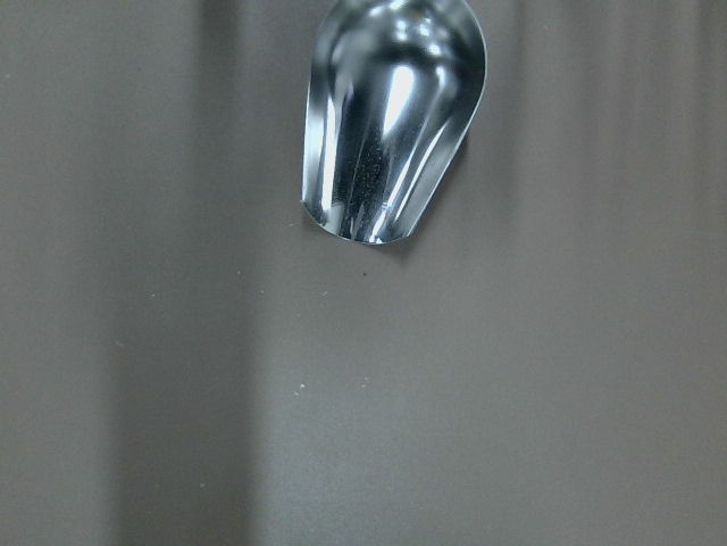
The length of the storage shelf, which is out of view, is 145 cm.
Q1. So how far away from us is the metal scoop near (392,124) in this picture? (Unit: cm) No need to be exact. Number only.
A1. 30

Q2. What distance is point (25,105) from the camera at? (Unit: cm) No need to be exact. Number only.
A2. 32

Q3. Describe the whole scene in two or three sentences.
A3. A shiny, silver metal scoop lies on a plain grey surface, with its top end cut off by the edge of the picture. The surface has a few small specks and soft bands of shadow, and the rest of it is empty.

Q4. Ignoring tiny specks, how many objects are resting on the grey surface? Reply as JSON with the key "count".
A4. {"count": 1}

Q5. distance from camera to point (139,487)? (Unit: cm) No need to be exact. Number only.
A5. 32

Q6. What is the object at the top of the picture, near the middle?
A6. It is a shiny metal scoop.

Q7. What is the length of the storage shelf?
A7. The storage shelf is 145 cm long.

